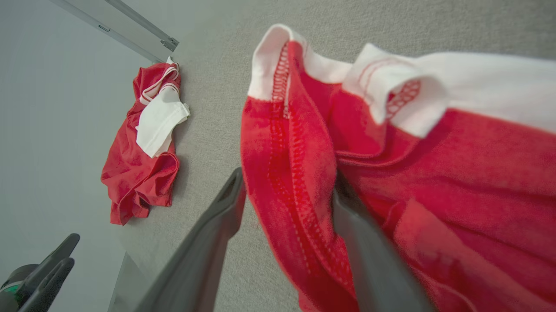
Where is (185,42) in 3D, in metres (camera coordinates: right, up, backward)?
(-0.185, 0.223, -0.420)

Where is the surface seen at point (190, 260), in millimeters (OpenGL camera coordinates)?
(-25, -31, -61)

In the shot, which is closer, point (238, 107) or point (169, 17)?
point (238, 107)

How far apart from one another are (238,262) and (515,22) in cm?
26.3

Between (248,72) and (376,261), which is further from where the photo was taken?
(248,72)

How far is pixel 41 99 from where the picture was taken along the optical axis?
2.137 ft

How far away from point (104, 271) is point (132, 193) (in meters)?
0.709

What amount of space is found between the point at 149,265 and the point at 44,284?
13.4 centimetres

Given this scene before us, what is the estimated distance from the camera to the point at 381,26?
0.173m

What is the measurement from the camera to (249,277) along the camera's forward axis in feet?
0.598

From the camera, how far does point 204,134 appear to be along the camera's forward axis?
0.892 feet

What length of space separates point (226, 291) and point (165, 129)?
0.215 m

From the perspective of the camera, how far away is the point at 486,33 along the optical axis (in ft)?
0.423

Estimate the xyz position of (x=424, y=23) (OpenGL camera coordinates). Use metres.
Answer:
(0.107, 0.097, -0.154)

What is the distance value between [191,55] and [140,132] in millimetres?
172

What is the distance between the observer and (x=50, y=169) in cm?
67.8

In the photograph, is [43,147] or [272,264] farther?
[43,147]

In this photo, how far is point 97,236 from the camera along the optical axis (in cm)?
73.8

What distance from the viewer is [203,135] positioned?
0.271 m

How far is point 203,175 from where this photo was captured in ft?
0.826

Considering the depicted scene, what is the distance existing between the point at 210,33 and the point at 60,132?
72.3cm

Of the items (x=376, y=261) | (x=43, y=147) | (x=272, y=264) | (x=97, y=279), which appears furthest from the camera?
(x=97, y=279)

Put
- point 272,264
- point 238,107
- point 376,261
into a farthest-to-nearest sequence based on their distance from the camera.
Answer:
point 238,107
point 272,264
point 376,261
